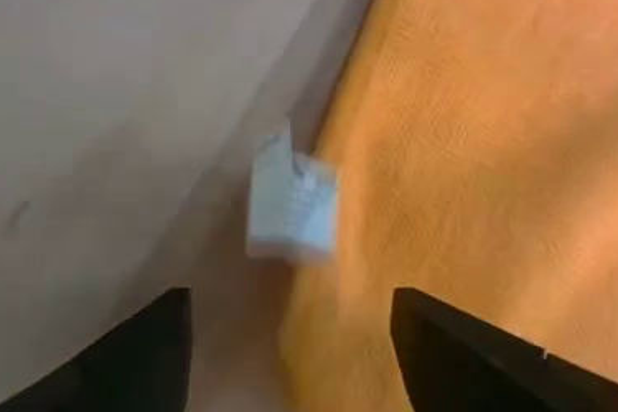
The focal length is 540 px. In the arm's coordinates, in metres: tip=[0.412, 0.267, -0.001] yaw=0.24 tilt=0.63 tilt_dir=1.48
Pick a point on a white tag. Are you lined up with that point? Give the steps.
White tag: at (292, 213)
Spot straight below the gripper: (292, 314)
Gap right in the picture ≈ -0.005 m
Gap up in the picture ≈ 0.019 m
Picture right, in the arm's axes = (cos(yaw), sin(yaw)) = (cos(0.24), sin(0.24)) = (0.971, 0.238)
Picture up, in the arm's axes = (-sin(yaw), cos(yaw)) = (-0.238, 0.971)
Move = gap right · picture right + gap up · picture up = -0.005 · (0.971, 0.238) + 0.019 · (-0.238, 0.971) = (-0.009, 0.017) m
Target = tip + move = (0.412, 0.267) + (-0.009, 0.017) = (0.403, 0.284) m
Distance to move = √((-0.009)² + 0.017²) = 0.019 m
Lined up (within 0.02 m)? 0.019 < 0.02, so yes
